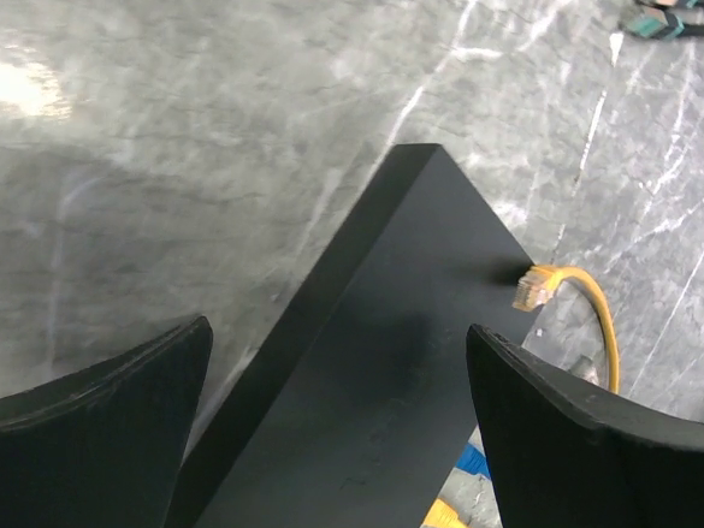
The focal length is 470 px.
<question>From the jaws, how far left or right is the teal-banded plug at (643,22)?</question>
<answer>I'd say 0.163 m to the right.</answer>
<question>Forward distance along the approach axis, fingertips to the teal-banded plug at (643,22)?</question>
<answer>Looks like 0.194 m.</answer>
